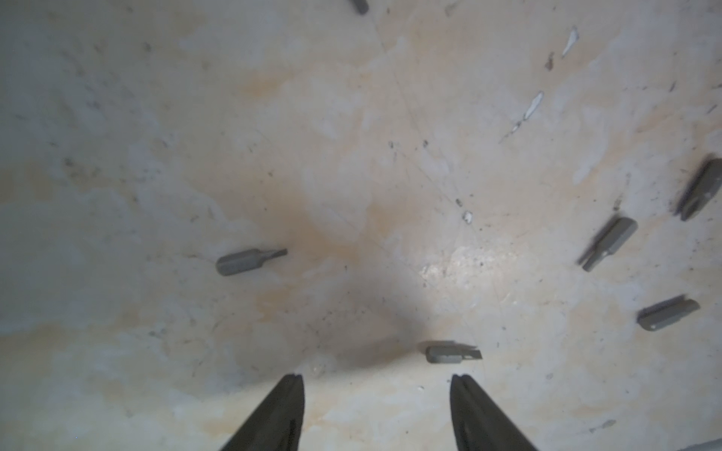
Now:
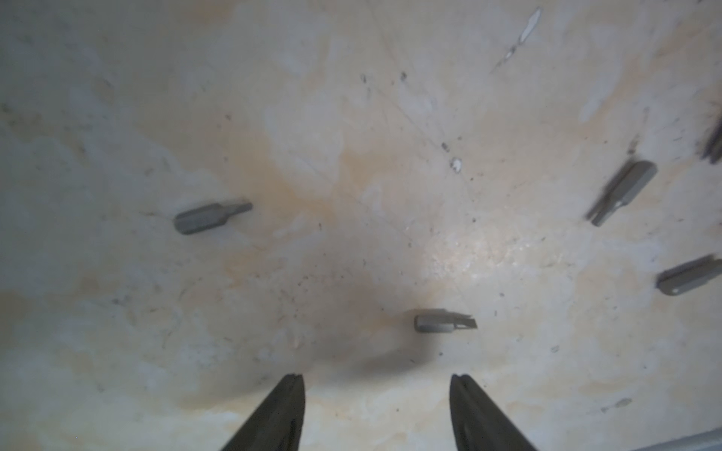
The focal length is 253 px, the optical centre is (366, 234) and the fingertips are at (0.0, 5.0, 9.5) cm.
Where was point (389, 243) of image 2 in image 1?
[407, 283]
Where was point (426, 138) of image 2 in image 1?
[443, 194]
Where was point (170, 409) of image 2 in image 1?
[195, 433]
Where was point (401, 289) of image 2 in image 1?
[415, 323]
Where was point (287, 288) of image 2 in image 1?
[312, 322]
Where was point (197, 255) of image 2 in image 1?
[232, 292]
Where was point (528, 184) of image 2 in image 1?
[529, 234]
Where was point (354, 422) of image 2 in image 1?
[367, 444]
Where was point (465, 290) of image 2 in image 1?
[472, 324]
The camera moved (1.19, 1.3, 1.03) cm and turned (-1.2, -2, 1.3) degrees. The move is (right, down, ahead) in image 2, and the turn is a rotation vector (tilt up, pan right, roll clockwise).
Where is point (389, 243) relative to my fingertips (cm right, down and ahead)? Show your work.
In image 1: (407, 283)
Lens distortion: small, but non-square pixels can throw off triangulation
Estimated depth ≈ 9.2 cm
Right of the camera = (x - centre x) * depth / focal length = (389 - 366) * 9.2 / 253 = 0.8 cm
Down from the camera = (y - centre y) * depth / focal length = (243 - 234) * 9.2 / 253 = 0.3 cm
From the fingertips = (right, down, depth) - fingertips = (0.8, 0.3, 9.2) - (0.0, 5.0, 9.5) = (0.8, -4.7, -0.3) cm
Between the fingers? no
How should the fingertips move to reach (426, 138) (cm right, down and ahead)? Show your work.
In image 1: (443, 194)
Lens distortion: small
Corrected for the turn = (443, 194) rotated by (1.2, 2, -1.3) degrees = (452, 186)
Parallax in y = 186 - 138 = 48 px
Pixels from centre = 186 - 234 = -48 px
Depth = (focal length * move down - pixels from centre * move ahead) / parallax = (253 * 1.3 - (-48) * 1.03) / 48 = (328.9 - (-49.44)) / 48 = 378.34 / 48 = 7.9 cm
Right of the camera ≈ 1.9 cm
Down from the camera ≈ -2.8 cm
From the fingertips = (right, down, depth) - fingertips = (1.9, -2.8, 7.9) - (0.0, 5.0, 9.5) = (1.9, -7.8, -1.6) cm
Between the fingers? no
